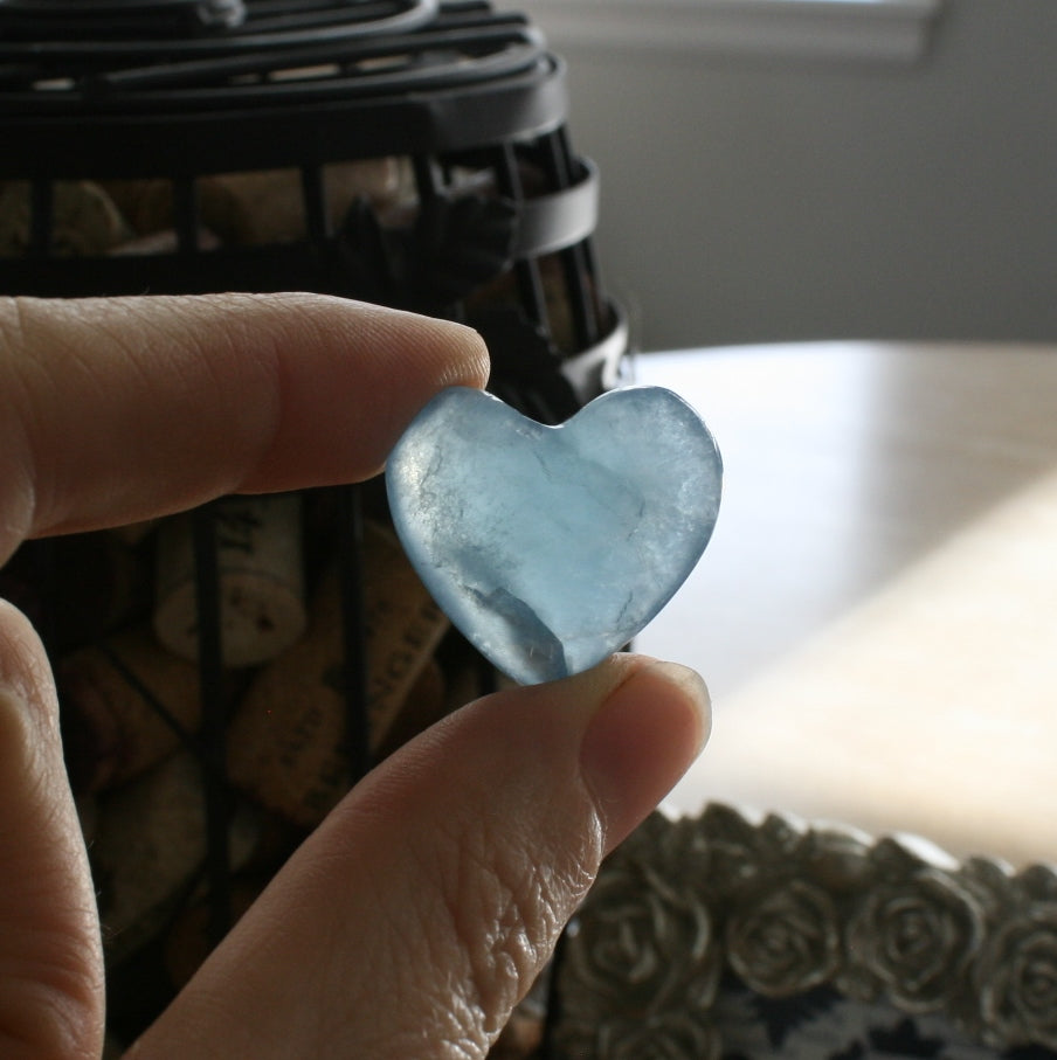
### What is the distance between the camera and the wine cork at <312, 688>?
About 299mm.

